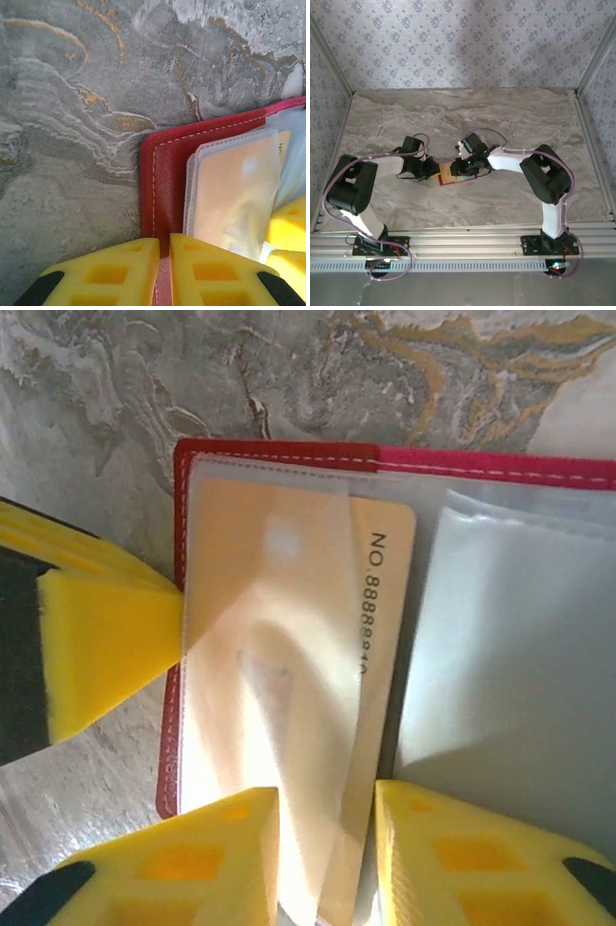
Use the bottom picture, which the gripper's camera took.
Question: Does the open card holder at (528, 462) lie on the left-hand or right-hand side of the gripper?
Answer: right

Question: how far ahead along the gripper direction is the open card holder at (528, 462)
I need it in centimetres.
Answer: approximately 1 centimetre

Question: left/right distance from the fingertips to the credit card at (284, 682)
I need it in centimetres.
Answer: 1 centimetre left

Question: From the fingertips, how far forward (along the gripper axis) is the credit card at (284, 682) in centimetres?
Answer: approximately 2 centimetres

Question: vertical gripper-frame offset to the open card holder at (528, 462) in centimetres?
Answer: 6 centimetres up

